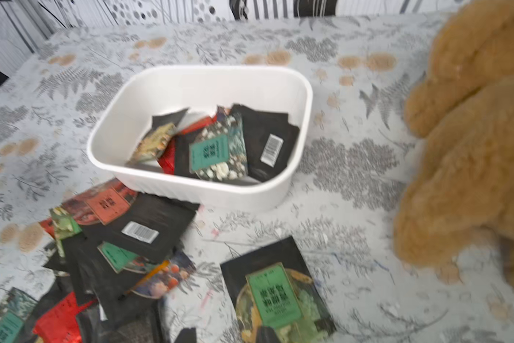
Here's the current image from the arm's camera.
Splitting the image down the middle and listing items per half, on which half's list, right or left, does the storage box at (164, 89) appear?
Left
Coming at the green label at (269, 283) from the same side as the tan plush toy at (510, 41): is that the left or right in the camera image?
Right
